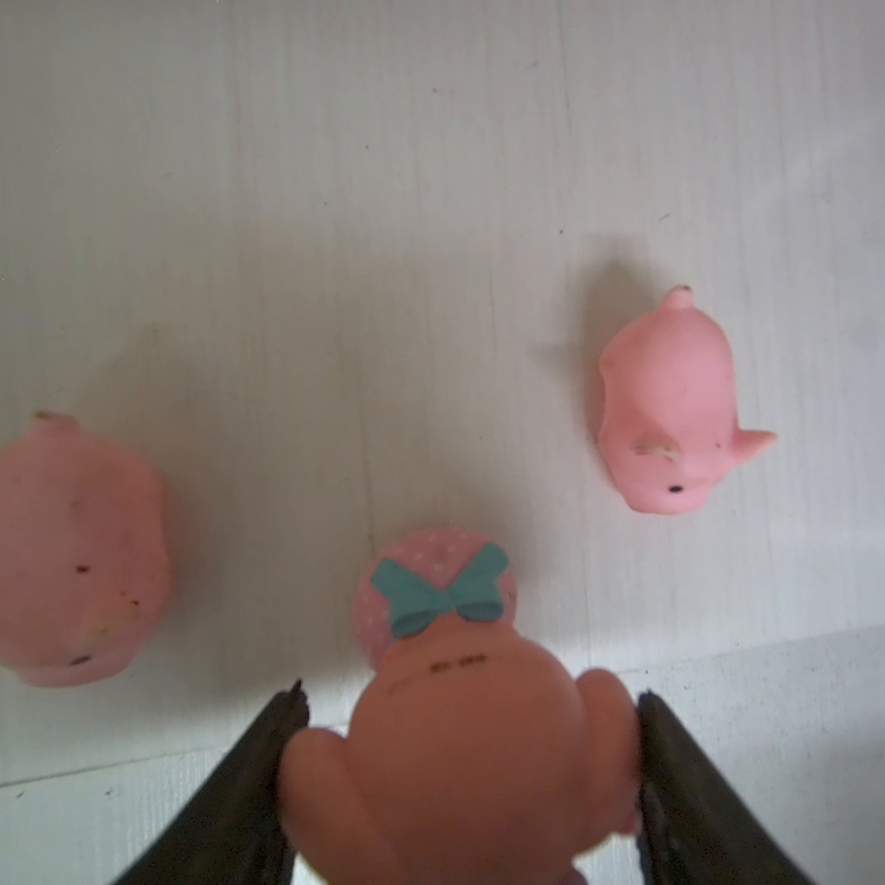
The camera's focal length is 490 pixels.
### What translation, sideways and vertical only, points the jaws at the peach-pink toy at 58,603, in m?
0.071 meters to the left and 0.025 meters up

